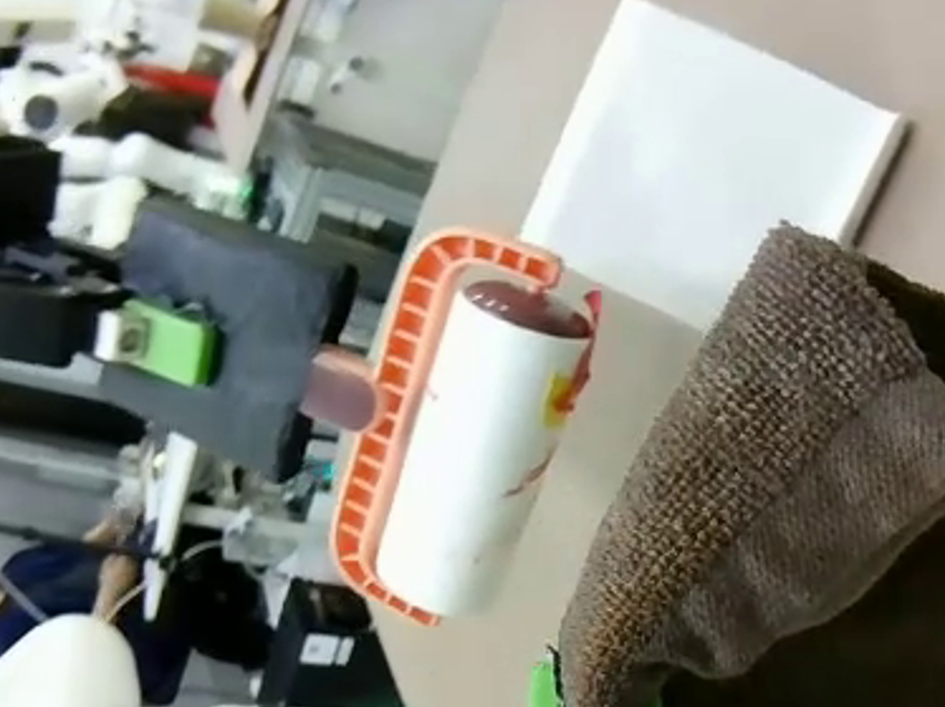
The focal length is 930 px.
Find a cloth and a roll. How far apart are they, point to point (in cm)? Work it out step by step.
Cloth: at (809, 448), depth ≈ 11.6 cm
Roll: at (506, 374), depth ≈ 27.4 cm
Gap across the image ≈ 5.2 cm
Depth gap = 27.4 − 11.6 = 15.8 cm
Total distance = √(gap across the image² + depth gap²) = √(5.2² + 15.8²) = 16.6 cm
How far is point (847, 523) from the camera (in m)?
0.118
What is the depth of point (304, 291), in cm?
29.8
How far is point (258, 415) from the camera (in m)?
0.316
